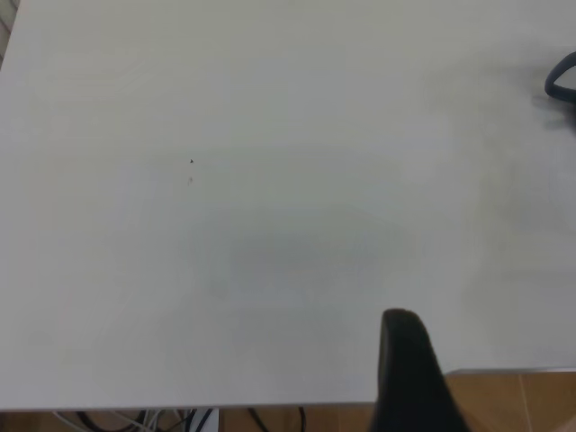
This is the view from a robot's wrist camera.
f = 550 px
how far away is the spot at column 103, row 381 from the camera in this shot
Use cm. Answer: 45 centimetres
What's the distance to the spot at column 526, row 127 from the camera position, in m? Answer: 0.56 metres
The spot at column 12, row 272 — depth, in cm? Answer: 49 centimetres
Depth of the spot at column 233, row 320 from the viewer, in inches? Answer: 19 inches
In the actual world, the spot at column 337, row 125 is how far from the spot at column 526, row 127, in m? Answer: 0.19 metres
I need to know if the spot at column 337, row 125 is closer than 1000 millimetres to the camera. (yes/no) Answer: yes
